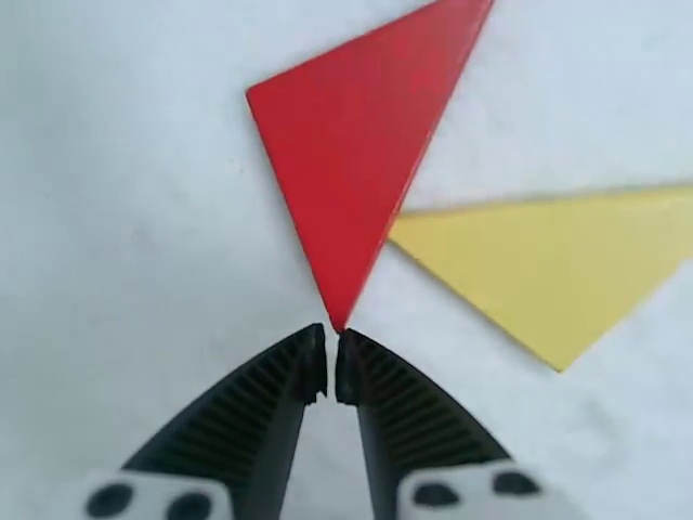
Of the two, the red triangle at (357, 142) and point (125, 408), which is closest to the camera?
the red triangle at (357, 142)
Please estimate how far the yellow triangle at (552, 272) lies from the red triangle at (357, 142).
about 2.6 inches
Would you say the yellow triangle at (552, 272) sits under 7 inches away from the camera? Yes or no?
yes
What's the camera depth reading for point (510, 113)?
about 5.1 inches
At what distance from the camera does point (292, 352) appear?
about 4.5 inches
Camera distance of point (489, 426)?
about 6.3 inches
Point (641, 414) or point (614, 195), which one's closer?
point (614, 195)
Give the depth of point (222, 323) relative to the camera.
about 6.4 inches
